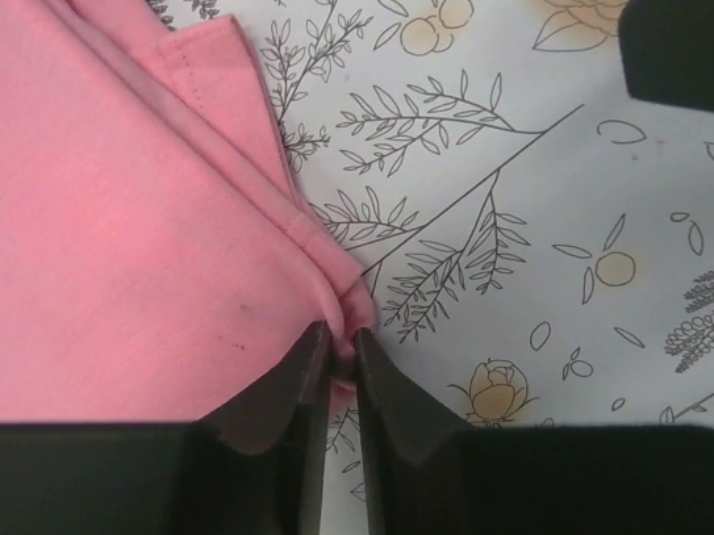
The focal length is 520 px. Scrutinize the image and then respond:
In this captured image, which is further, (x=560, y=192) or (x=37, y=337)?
(x=37, y=337)

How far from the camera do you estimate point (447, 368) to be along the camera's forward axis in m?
0.149

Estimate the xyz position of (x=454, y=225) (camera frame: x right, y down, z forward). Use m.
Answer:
(0.026, -0.011, 0.140)

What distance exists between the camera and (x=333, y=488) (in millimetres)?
169

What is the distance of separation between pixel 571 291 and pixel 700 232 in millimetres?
32

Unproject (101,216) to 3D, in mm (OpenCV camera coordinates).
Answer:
(-73, -15, 145)

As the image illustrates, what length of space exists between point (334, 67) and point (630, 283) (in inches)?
3.74

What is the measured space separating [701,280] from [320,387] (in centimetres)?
9.6

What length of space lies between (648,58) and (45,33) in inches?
5.54

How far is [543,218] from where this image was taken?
5.24 inches

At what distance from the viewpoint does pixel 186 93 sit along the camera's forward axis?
14.1 cm

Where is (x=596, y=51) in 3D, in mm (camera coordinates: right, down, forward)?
(56, -51, 122)

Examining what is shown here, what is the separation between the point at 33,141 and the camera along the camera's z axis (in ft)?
0.474

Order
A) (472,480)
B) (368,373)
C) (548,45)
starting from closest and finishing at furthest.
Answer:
(472,480) → (368,373) → (548,45)

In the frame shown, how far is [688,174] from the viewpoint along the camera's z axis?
122mm

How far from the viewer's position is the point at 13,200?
151 mm

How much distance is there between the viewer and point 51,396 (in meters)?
0.163

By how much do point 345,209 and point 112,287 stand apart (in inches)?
2.86

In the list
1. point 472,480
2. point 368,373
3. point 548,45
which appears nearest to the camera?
point 472,480

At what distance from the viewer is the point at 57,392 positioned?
0.532 ft

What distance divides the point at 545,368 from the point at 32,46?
0.537 ft

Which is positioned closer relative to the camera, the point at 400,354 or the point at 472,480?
the point at 472,480

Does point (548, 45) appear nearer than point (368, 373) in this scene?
No
